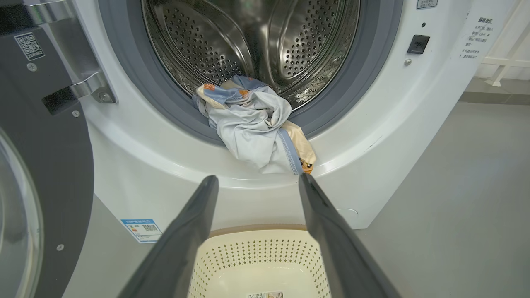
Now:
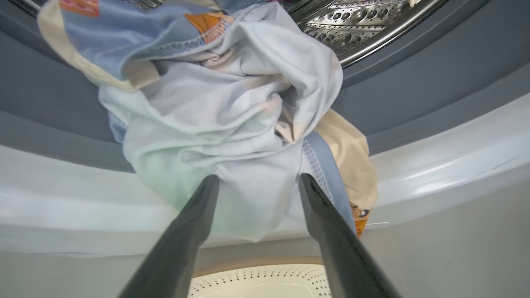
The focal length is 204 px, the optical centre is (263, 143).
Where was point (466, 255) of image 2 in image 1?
[438, 254]
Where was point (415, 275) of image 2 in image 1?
[392, 267]
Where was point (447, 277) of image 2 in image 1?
[422, 270]
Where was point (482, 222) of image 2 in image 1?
[452, 231]
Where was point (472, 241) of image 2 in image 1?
[444, 244]
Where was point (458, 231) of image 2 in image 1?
[430, 236]
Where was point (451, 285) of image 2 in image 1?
[426, 277]
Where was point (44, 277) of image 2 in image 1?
[111, 249]
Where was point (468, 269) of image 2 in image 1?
[441, 266]
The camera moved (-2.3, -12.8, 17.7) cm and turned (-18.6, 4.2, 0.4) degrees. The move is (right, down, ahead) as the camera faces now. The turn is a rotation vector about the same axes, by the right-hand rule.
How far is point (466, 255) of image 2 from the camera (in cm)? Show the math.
Match in image 1: (438, 254)
Lens distortion: too large to triangulate
Depth ≈ 38.7 cm
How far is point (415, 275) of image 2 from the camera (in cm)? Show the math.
Match in image 1: (392, 267)
Lens distortion: too large to triangulate
Depth ≈ 36.4 cm
